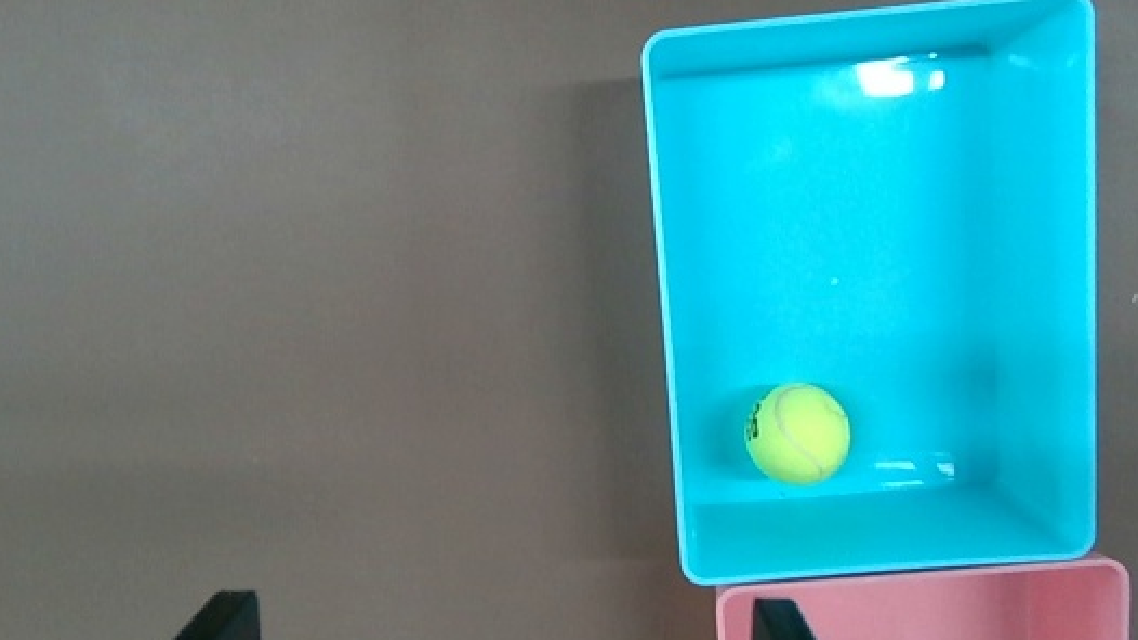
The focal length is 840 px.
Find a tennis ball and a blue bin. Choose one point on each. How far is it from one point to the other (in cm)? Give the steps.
Tennis ball: pixel (795, 429), depth ≈ 51.3 cm
Blue bin: pixel (872, 174), depth ≈ 54.7 cm
Difference in the image plane ≈ 17.3 cm
Depth difference = 54.7 − 51.3 = 3.4 cm
Straight-line distance = √(difference in the image plane² + depth difference²) = √(17.3² + 3.4²) = 17.6 cm
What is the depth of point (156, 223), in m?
0.575
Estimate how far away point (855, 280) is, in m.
0.557
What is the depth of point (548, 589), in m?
0.601
